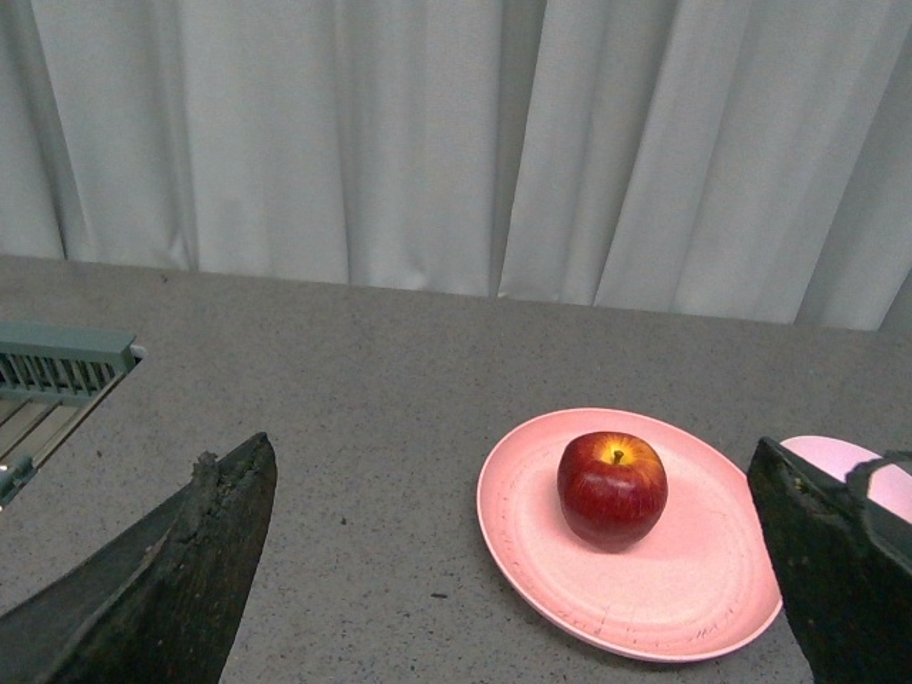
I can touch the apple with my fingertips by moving 97 mm to the right, 204 mm down and 209 mm forward.
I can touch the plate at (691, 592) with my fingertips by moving 156 mm to the right, 278 mm down and 179 mm forward.
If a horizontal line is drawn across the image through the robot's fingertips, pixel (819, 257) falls above it.
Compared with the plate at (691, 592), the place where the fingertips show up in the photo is higher.
